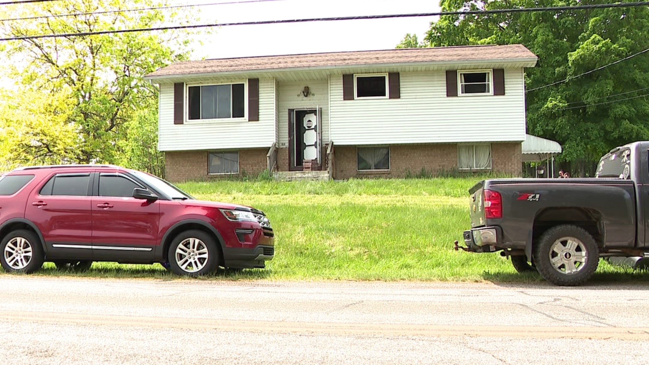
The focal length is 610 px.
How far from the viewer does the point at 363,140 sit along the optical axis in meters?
25.0

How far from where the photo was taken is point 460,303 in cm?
734

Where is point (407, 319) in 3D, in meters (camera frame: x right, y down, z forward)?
(0.86, 1.42, 6.26)

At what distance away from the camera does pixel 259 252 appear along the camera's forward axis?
32.6 feet

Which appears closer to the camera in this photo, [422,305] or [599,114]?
[422,305]

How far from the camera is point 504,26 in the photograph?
37312 millimetres

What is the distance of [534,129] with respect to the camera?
114ft

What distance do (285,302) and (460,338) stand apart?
8.46 ft

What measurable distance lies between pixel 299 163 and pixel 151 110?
19919 mm

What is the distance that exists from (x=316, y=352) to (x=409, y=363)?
77cm

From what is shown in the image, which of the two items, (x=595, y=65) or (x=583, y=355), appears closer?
(x=583, y=355)

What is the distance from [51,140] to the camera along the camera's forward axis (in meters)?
35.6

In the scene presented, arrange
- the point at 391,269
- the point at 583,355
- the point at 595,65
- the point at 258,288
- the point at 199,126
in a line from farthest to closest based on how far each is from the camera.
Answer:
the point at 595,65
the point at 199,126
the point at 391,269
the point at 258,288
the point at 583,355

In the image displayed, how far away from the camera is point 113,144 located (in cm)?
4047

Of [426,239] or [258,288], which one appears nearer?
[258,288]

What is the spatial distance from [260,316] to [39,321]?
87.0 inches

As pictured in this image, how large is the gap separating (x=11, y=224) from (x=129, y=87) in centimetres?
3075

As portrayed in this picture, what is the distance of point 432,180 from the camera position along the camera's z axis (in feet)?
72.7

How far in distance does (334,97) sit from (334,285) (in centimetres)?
1668

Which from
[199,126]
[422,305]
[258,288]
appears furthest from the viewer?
[199,126]

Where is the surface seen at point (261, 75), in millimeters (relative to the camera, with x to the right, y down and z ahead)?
(-2619, -4445, 25141)

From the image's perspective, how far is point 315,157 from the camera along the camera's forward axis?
2583 cm

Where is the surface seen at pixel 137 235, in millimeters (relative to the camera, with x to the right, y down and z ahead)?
(-3032, 863, 9805)
